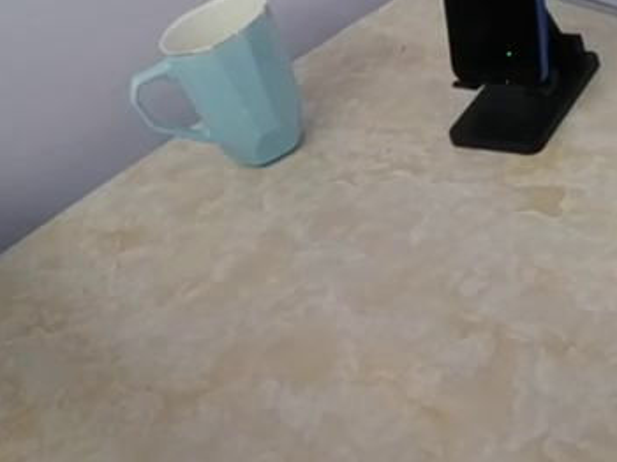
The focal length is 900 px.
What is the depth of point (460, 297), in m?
0.505
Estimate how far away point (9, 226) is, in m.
0.760
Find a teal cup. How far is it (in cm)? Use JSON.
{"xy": [226, 52], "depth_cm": 59.9}
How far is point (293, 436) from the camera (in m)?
0.469
